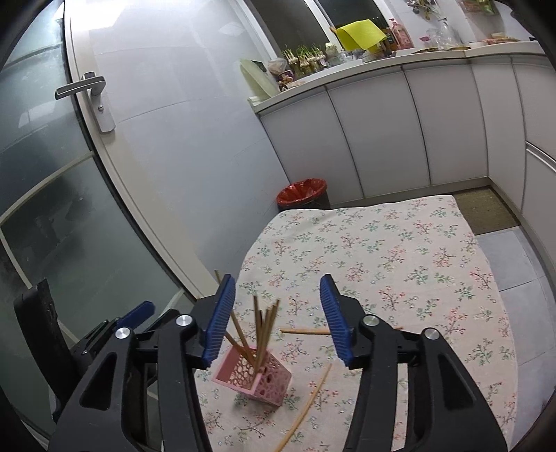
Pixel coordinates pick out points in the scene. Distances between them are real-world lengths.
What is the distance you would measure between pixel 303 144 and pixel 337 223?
0.614 meters

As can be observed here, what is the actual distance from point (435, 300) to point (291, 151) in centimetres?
100.1

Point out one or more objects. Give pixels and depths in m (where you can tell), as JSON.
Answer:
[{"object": "handle", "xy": [82, 87]}, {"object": "brown floor mat", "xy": [487, 209]}, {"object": "basket", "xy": [257, 377], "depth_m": 0.227}, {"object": "loose chopsticks", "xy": [306, 331], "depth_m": 0.367}, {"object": "glass door", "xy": [87, 174]}]

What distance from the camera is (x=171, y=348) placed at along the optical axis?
0.206 ft

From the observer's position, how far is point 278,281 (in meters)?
0.522

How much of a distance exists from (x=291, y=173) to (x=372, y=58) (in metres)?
0.950

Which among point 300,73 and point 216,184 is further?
point 300,73

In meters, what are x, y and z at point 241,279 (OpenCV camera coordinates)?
(-0.095, 0.137, 0.545)

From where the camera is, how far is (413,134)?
2.641 feet

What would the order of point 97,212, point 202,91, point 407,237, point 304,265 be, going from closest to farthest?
point 97,212
point 407,237
point 304,265
point 202,91

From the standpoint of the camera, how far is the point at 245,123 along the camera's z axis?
0.937 meters

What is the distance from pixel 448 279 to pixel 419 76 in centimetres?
90.3

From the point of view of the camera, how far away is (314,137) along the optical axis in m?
1.013

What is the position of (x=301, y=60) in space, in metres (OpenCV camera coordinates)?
(0.172, -1.214, 1.204)

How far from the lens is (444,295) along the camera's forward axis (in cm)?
28.3

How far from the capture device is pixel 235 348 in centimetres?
29.2

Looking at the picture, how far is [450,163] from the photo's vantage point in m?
0.794

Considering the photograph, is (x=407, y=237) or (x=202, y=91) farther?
(x=202, y=91)
